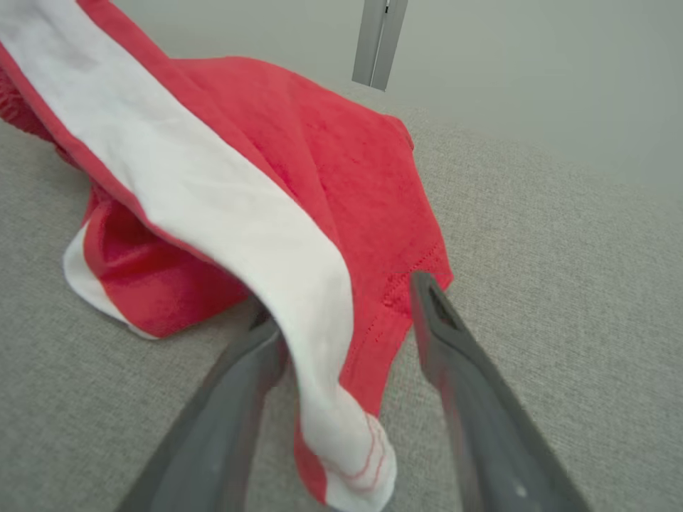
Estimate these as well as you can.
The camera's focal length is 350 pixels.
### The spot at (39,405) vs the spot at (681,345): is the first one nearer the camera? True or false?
True

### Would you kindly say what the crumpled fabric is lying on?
A grey, speckled surface.

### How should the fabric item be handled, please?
Grip it gently and avoid snagging it.

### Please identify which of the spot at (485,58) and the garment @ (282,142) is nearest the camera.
The garment @ (282,142)

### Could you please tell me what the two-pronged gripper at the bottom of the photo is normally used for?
It is normally used for grasping and holding objects.

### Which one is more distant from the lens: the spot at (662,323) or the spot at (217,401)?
The spot at (662,323)

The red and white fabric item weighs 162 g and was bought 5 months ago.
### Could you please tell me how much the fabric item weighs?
The fabric item weighs 162 g.

